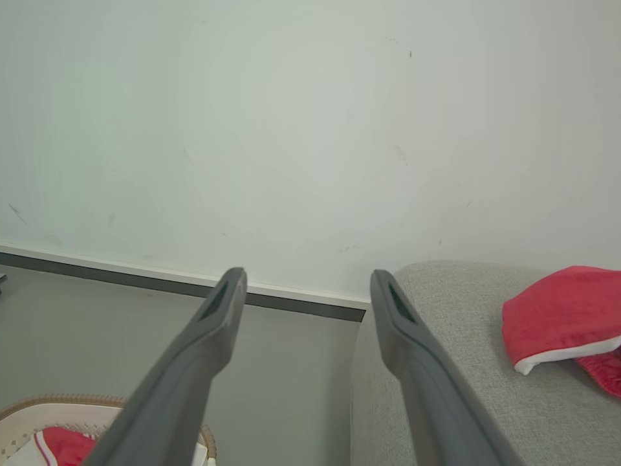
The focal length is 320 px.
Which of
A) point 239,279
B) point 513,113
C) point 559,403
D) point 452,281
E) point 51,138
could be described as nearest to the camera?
point 239,279

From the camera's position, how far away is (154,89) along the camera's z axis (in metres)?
0.62

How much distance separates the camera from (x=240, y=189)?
0.69m

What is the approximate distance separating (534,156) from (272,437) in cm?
70.2

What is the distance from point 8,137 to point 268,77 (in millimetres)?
610

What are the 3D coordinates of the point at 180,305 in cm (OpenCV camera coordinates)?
(-33.7, 18.7, 80.3)

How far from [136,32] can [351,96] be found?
402 mm

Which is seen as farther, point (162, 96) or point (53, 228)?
point (53, 228)

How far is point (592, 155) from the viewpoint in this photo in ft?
1.87

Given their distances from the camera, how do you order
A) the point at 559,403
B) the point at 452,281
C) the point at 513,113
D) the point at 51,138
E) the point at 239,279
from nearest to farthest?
the point at 239,279 < the point at 559,403 < the point at 452,281 < the point at 513,113 < the point at 51,138

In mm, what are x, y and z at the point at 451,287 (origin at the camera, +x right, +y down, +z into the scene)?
(174, 67, 385)

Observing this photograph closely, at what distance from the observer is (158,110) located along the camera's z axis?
63.6 centimetres

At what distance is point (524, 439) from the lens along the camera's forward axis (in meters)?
0.21

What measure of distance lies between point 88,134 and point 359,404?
0.74m

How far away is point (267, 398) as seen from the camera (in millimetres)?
593

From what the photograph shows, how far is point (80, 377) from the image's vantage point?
58.8 centimetres

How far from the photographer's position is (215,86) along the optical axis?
606mm

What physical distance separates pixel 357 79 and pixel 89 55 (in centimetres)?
50.5

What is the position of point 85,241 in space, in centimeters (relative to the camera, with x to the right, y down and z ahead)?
(-57.2, 2.0, 79.3)

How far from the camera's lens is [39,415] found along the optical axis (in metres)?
0.40

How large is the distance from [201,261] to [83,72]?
0.45 metres

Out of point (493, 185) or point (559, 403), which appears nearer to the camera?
point (559, 403)
